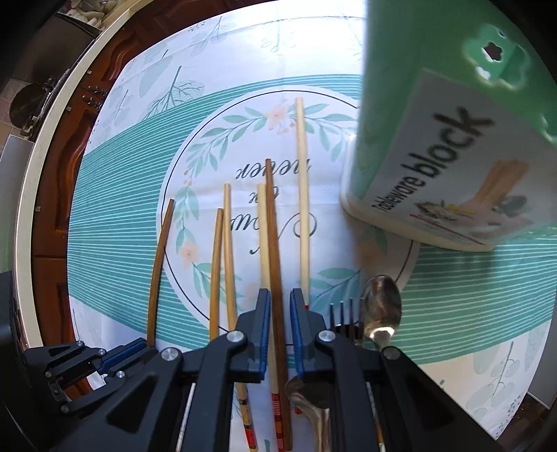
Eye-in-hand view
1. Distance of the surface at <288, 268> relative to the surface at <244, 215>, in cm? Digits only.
4.9
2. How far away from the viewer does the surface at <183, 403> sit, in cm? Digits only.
5.5
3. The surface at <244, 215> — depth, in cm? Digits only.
15.1
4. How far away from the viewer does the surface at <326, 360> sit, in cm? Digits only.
7.1
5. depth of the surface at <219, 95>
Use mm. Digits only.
169
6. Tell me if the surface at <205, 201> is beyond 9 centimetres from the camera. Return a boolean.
true
